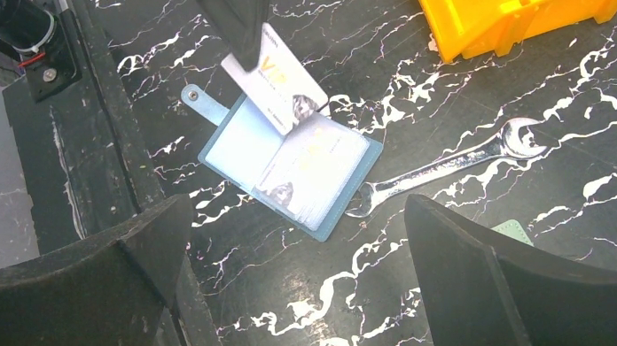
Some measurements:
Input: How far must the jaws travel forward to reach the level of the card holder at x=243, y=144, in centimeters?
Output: 17.1 cm
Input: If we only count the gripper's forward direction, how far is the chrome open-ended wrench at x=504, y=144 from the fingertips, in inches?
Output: 5.3 in
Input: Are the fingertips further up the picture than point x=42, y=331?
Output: yes
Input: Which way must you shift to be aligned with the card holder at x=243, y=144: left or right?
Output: left
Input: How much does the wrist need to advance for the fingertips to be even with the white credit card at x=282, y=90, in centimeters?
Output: 17.8 cm
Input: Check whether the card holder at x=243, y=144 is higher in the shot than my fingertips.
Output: yes
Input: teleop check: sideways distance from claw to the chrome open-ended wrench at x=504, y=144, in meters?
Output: right 0.179 m
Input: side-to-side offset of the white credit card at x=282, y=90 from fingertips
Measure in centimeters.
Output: left 1.4 cm
